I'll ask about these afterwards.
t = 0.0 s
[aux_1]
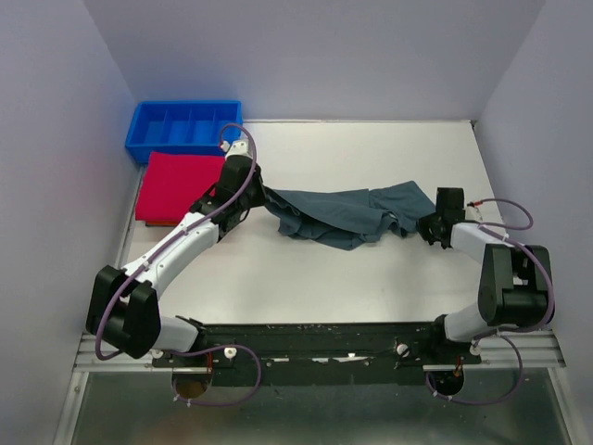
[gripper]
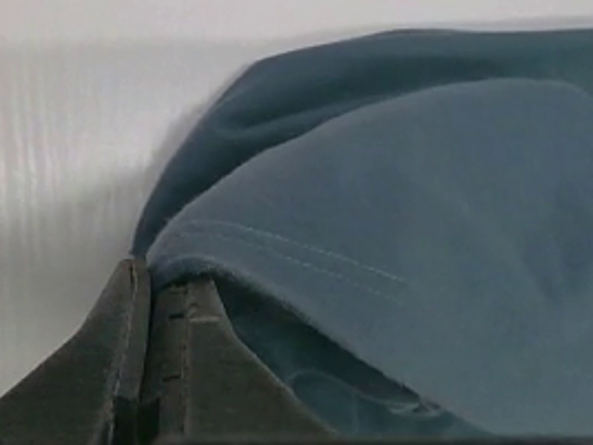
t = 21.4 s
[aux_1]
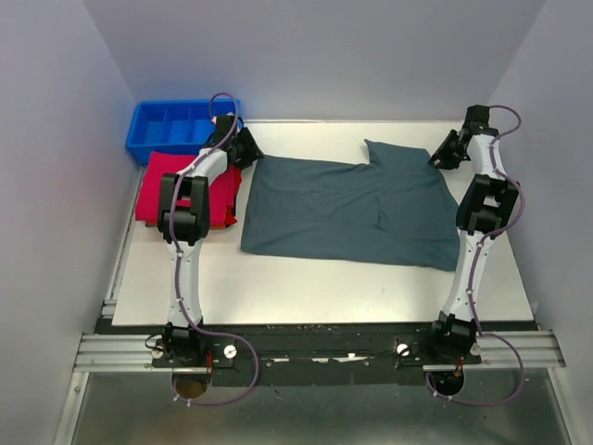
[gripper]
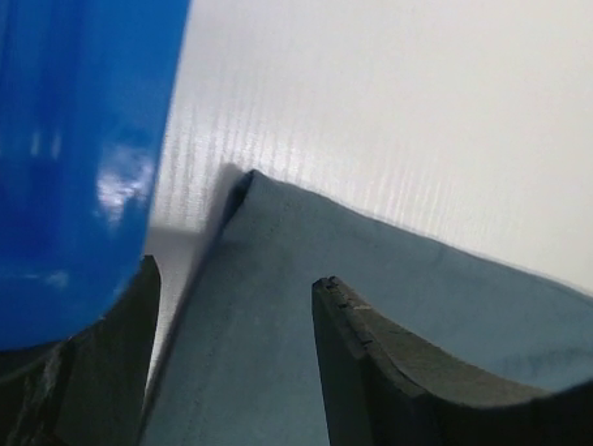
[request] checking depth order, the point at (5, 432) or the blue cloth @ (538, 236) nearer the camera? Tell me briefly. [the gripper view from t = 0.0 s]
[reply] The closer one is the point at (5, 432).
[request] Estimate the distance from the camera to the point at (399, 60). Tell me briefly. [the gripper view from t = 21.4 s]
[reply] Its depth is about 0.190 meters.
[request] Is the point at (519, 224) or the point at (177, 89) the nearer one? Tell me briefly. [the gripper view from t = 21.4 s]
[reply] The point at (177, 89) is nearer.
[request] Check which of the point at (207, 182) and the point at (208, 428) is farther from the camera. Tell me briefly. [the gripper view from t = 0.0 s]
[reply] The point at (207, 182) is further.
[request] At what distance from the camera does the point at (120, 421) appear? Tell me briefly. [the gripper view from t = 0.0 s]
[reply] 0.082 meters.
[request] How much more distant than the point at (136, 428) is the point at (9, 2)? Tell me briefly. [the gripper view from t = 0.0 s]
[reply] Roughly 0.206 meters farther from the camera.
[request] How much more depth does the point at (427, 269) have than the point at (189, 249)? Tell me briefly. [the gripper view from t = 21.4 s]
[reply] It's 0.063 meters farther away.
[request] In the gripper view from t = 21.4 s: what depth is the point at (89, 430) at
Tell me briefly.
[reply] 0.096 meters, roughly.
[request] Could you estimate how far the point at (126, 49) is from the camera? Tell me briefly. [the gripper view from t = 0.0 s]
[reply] Depth: 0.306 meters.
